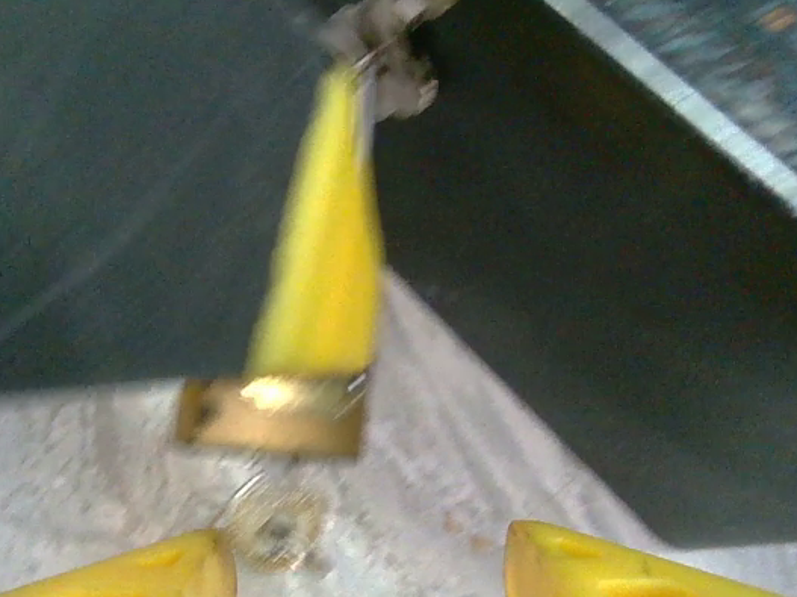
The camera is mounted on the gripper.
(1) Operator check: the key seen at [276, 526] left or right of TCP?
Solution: left
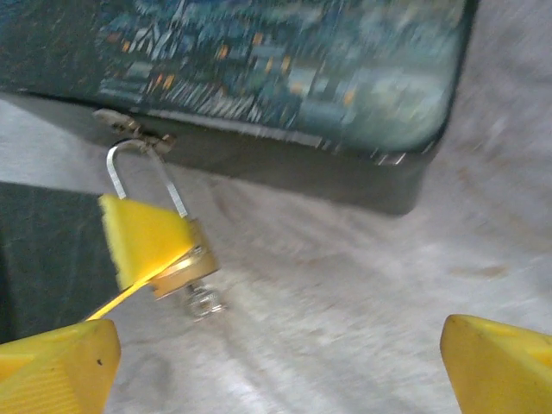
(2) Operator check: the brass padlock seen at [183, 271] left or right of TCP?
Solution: left
